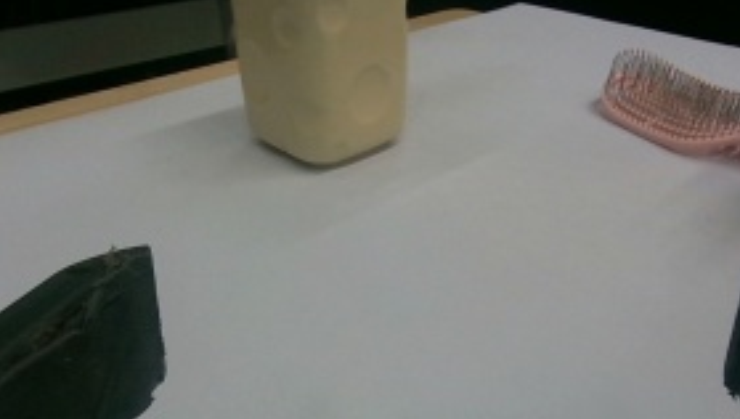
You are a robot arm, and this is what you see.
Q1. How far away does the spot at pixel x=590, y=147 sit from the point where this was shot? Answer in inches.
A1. 14.9 in

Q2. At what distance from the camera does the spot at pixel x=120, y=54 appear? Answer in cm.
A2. 175.5 cm

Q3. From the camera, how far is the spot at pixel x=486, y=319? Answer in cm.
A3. 23.5 cm

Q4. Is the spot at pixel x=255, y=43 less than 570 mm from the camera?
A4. Yes

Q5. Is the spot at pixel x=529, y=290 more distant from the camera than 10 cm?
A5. Yes

